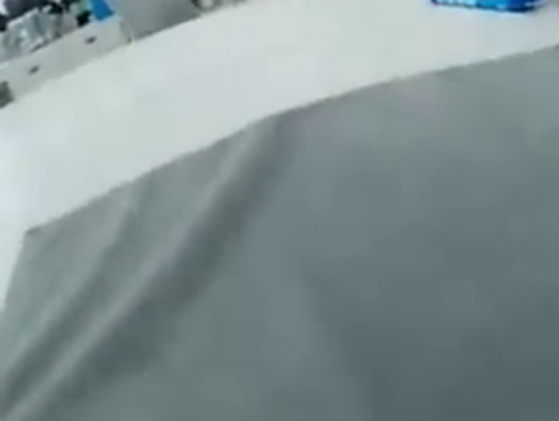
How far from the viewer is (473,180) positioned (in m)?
0.207

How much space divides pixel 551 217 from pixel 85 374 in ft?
0.715

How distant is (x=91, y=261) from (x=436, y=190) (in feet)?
0.620

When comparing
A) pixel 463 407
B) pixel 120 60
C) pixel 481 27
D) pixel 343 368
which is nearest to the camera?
pixel 463 407

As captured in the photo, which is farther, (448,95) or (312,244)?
(448,95)

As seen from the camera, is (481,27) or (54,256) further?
(481,27)

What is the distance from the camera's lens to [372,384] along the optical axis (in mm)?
130

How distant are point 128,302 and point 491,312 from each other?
15.7cm

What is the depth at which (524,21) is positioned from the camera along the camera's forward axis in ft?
1.551

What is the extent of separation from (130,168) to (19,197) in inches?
5.32

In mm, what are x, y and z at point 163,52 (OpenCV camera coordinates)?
(-197, -283, 715)

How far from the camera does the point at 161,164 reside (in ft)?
1.023

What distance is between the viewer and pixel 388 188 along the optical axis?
216 millimetres

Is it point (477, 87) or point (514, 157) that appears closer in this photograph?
point (514, 157)

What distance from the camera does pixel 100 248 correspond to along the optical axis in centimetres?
24.1

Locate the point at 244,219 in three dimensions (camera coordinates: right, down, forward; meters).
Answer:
(-0.018, 0.005, 0.224)

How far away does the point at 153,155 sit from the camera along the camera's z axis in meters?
0.328

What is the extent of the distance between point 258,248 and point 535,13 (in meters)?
0.588

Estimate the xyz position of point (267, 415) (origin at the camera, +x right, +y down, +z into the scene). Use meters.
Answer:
(-0.004, 0.066, 0.130)

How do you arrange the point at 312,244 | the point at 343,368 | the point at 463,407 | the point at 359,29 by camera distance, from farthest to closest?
the point at 359,29 → the point at 312,244 → the point at 343,368 → the point at 463,407

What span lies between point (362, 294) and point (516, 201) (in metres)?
0.093

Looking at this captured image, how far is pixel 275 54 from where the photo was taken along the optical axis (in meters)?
0.493

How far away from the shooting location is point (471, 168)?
0.711 ft
